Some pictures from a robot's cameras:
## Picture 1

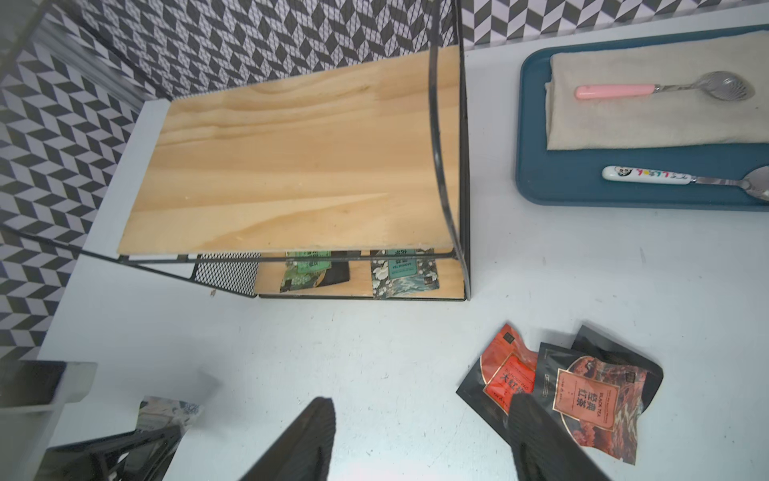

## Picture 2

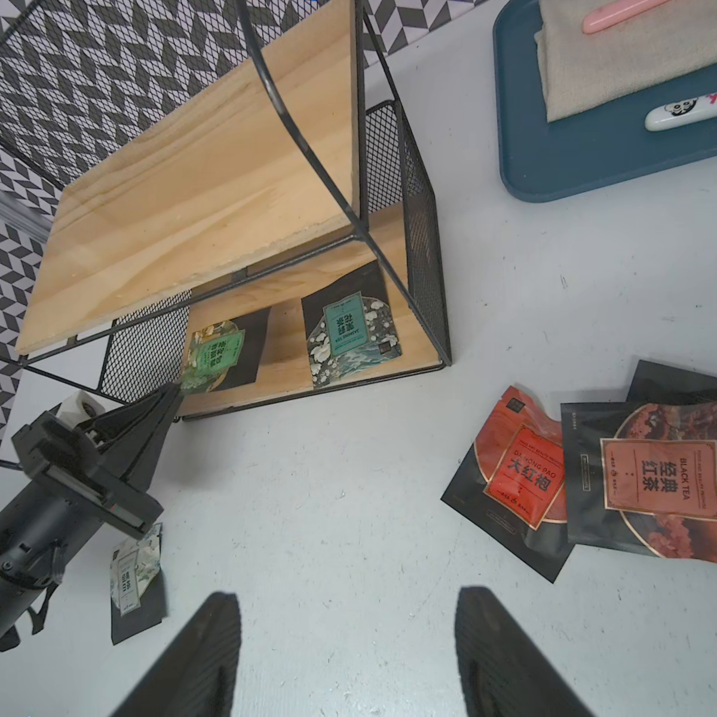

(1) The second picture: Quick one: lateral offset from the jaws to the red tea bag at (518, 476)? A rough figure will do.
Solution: Around 126 millimeters to the right.
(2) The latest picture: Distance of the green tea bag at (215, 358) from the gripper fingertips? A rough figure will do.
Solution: 330 millimeters away.
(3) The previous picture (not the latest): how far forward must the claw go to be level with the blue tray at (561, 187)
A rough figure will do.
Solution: Close to 260 millimeters.
